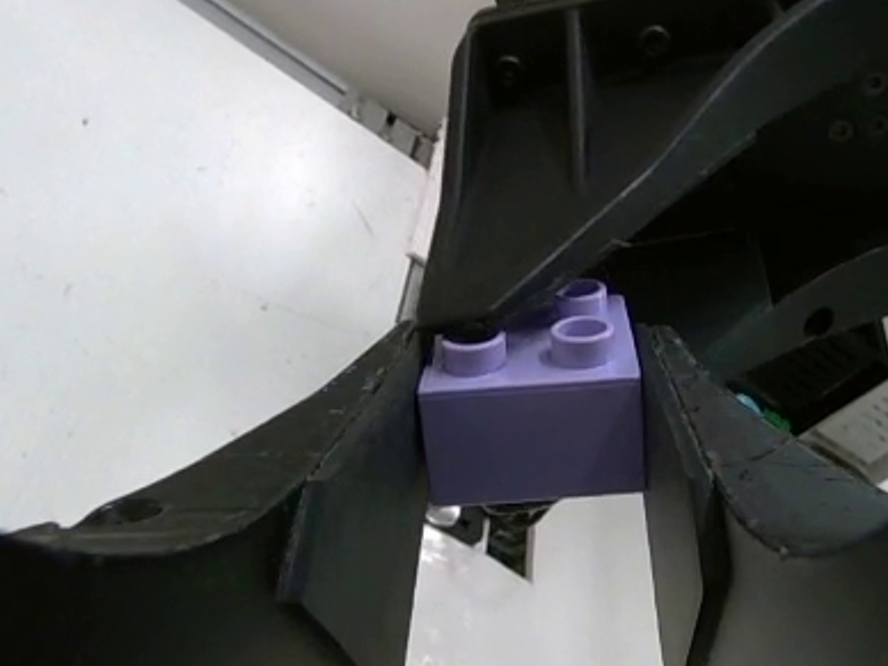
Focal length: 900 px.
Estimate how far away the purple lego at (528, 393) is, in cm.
12.7
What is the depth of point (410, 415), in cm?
12.6
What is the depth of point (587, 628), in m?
0.553
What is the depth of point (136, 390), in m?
0.443
